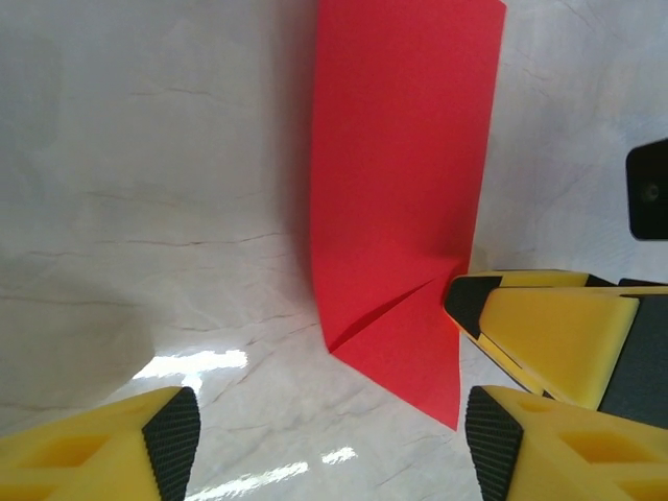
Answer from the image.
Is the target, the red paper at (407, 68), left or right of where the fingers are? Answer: The red paper at (407, 68)? right.
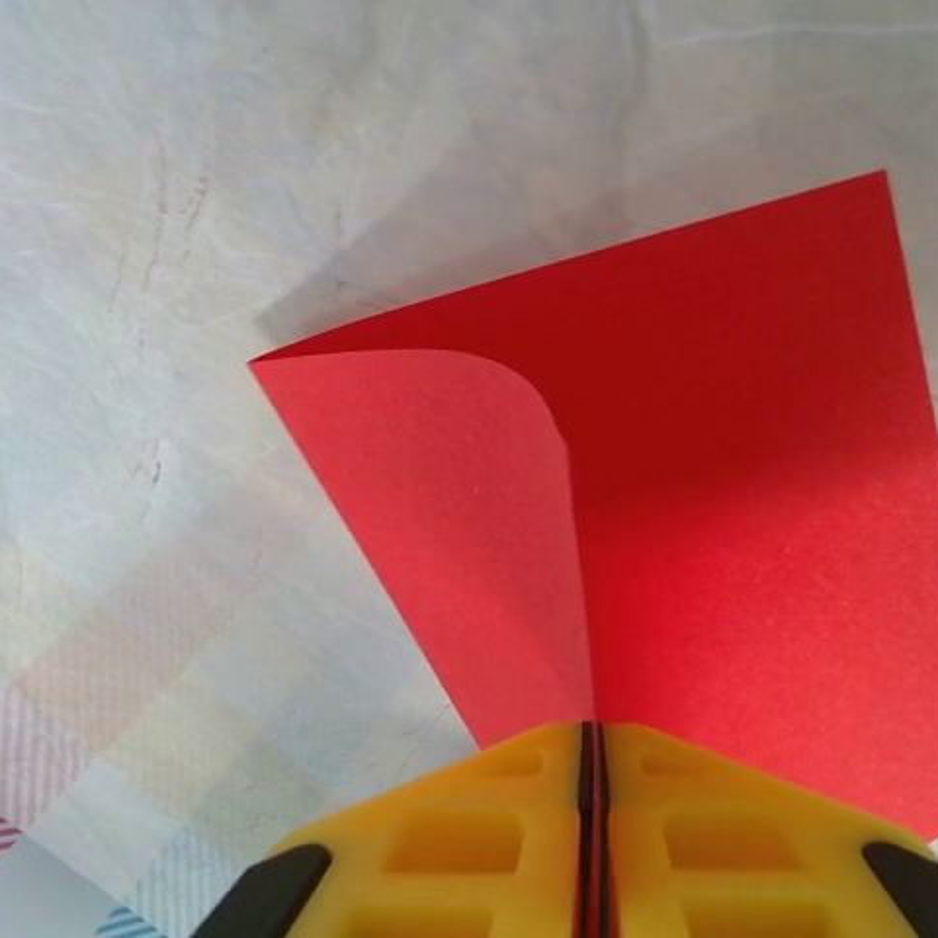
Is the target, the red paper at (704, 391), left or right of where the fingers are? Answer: The red paper at (704, 391)? right.
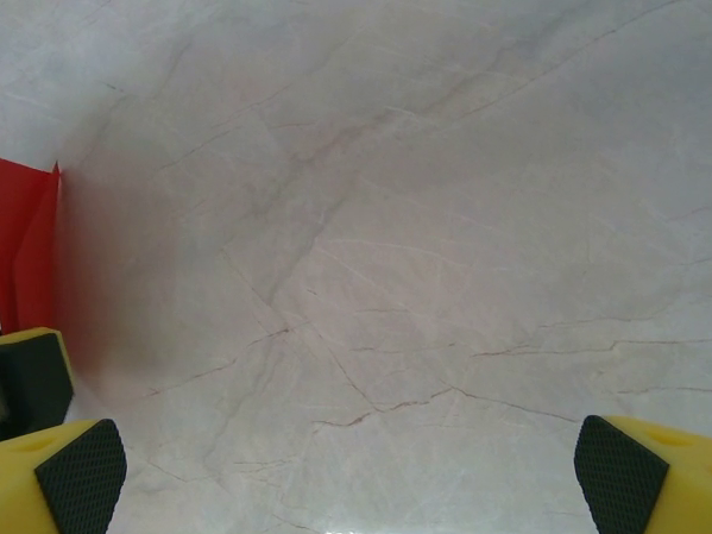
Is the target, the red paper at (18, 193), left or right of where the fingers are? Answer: The red paper at (18, 193)? left.
